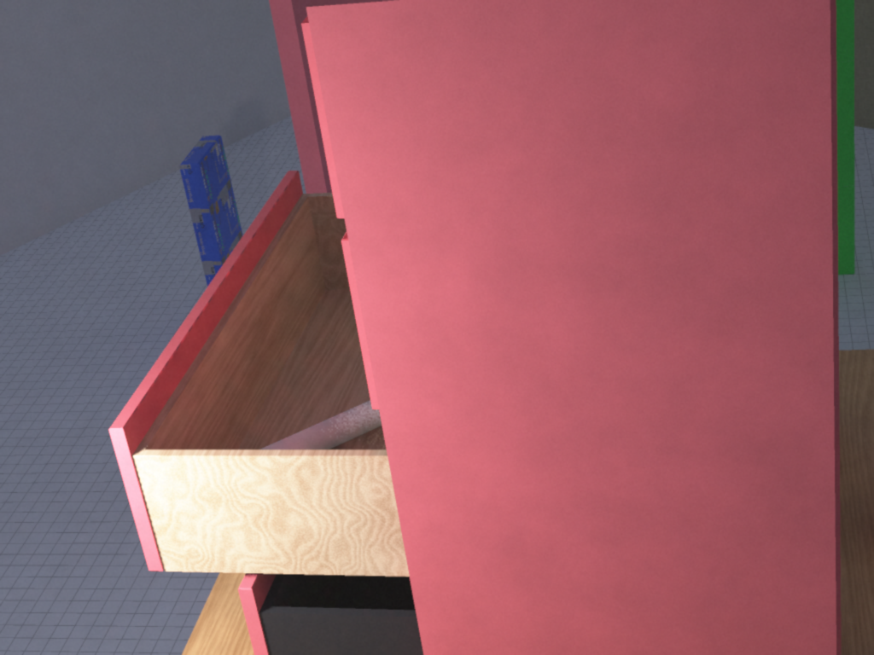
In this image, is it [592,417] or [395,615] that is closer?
[592,417]

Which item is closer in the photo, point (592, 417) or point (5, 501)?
point (592, 417)

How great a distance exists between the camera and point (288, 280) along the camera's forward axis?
4.908ft

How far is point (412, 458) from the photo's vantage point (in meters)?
1.08

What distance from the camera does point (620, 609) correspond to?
111.4cm

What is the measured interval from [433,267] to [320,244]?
60.0 cm

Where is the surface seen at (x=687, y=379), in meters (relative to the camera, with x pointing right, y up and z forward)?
(0.168, -0.035, 1.005)

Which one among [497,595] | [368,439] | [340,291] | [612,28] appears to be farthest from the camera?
[340,291]

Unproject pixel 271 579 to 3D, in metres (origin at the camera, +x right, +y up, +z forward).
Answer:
(-0.137, -0.210, 1.248)

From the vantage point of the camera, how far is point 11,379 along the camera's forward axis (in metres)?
3.84

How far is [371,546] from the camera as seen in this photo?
1.16m

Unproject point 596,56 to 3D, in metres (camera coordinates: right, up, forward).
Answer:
(0.096, 0.163, 0.905)

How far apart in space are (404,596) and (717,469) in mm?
441

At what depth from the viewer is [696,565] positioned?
108.0 cm

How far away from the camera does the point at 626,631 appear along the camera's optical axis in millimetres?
1124

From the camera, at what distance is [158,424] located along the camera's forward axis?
1.20 meters

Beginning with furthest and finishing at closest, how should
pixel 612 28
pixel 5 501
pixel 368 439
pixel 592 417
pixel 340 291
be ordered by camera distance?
pixel 5 501 > pixel 340 291 > pixel 368 439 > pixel 592 417 > pixel 612 28

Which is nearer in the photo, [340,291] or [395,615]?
[395,615]

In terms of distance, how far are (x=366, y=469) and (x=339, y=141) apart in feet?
0.90

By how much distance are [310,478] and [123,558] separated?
2.06 m

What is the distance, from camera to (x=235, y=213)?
3.80 metres

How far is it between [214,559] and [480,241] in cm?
38.3

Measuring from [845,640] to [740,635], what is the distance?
218mm
